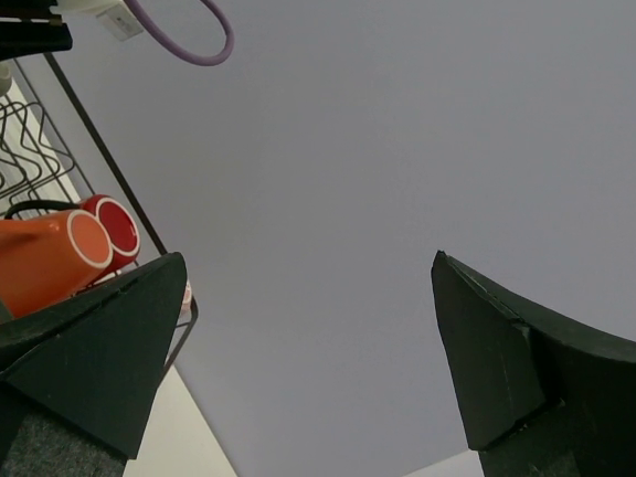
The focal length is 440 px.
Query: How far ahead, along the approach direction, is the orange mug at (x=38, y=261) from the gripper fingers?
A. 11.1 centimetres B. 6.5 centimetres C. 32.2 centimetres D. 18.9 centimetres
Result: A
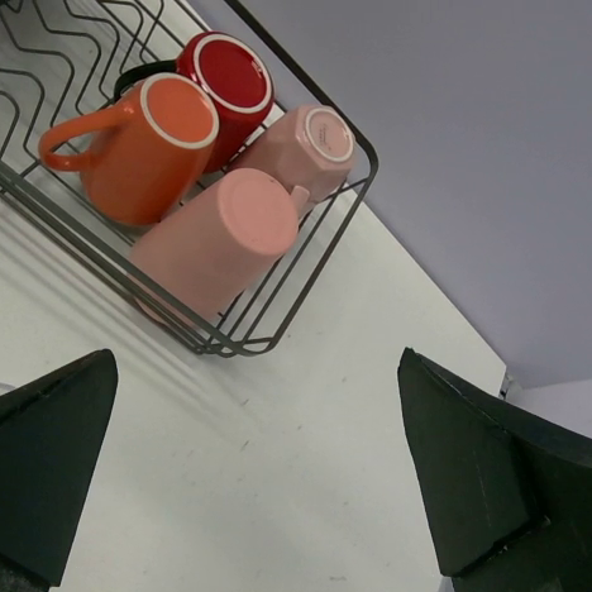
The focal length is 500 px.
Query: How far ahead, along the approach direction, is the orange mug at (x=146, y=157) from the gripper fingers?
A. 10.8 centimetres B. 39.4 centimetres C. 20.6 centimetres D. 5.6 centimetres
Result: C
